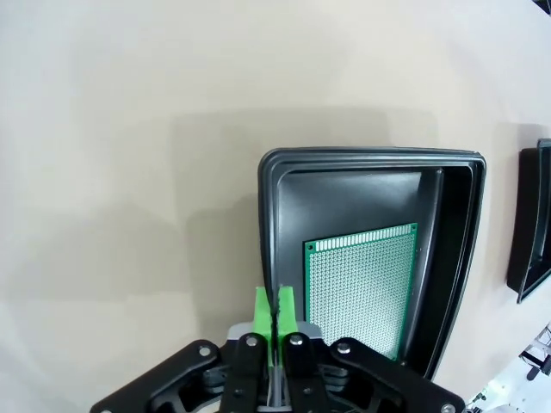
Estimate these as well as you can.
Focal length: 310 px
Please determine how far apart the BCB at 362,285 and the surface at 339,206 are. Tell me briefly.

Around 5.1 centimeters.

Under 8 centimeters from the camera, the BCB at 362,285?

No.

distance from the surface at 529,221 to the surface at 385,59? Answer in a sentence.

It comes to 24.0 centimeters.

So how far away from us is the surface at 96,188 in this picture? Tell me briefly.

13.7 centimeters, roughly.

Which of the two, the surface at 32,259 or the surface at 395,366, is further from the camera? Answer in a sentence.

The more distant is the surface at 32,259.

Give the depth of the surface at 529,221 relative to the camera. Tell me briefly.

Roughly 25.4 centimeters.

